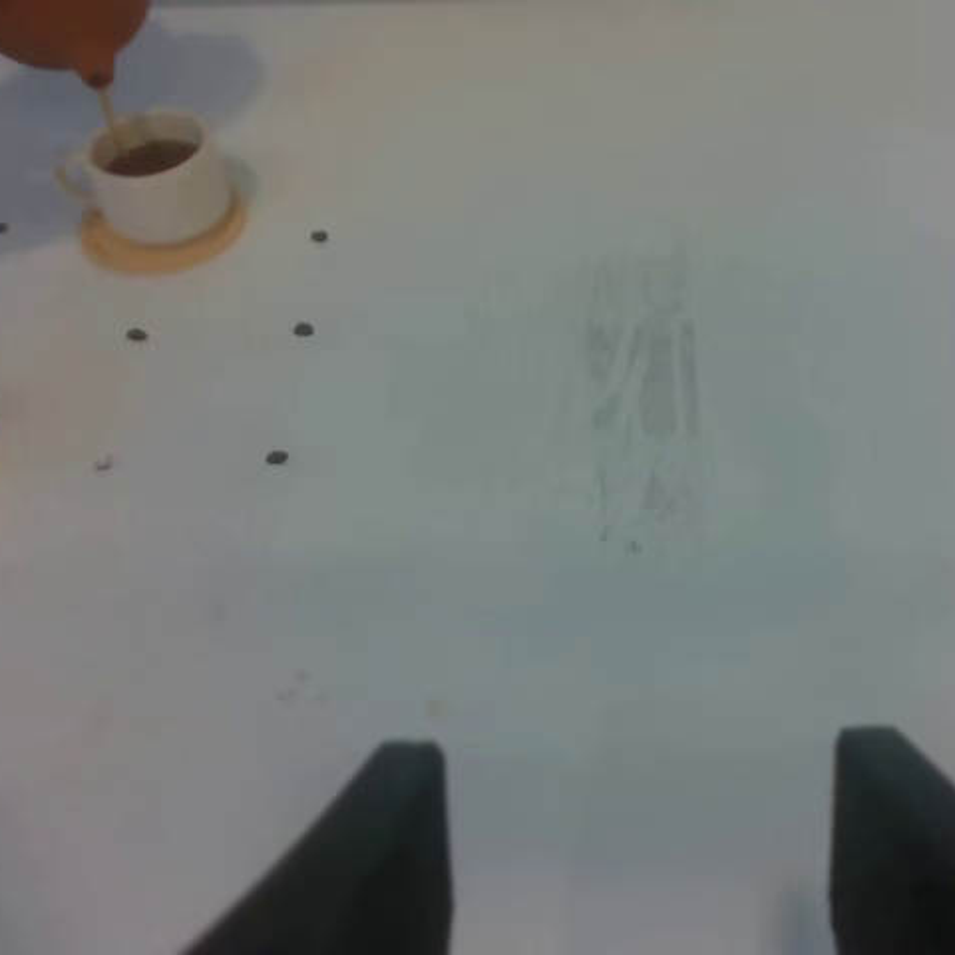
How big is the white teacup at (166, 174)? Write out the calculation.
Actual span ~ 5.7 cm
Opposite edges: (97, 210), (216, 150)
Span in pixels = sqrt((216 - 97)**2 + (210 - 150)**2) = 133 px
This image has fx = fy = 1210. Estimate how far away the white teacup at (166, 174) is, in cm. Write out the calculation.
Distance = focal length * actual span / span in pixels = 1210 * 5.7 / 133 = 51.9 cm
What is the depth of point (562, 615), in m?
0.414
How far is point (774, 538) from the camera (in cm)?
43.3
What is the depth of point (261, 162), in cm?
58.6
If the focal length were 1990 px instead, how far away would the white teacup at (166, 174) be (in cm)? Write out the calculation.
Distance = focal length * actual span / span in pixels = 1990 * 5.7 / 133 = 85.3 cm
